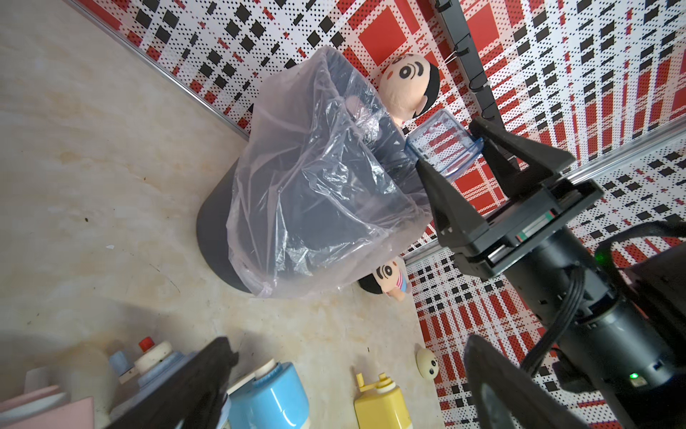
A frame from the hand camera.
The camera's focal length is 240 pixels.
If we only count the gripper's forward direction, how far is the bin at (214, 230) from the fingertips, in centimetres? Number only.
21.3
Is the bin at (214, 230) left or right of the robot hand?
left
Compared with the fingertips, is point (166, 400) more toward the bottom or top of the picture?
bottom
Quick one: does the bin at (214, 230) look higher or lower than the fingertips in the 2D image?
higher
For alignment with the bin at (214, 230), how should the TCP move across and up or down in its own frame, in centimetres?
left: 17.5, down: 7.7
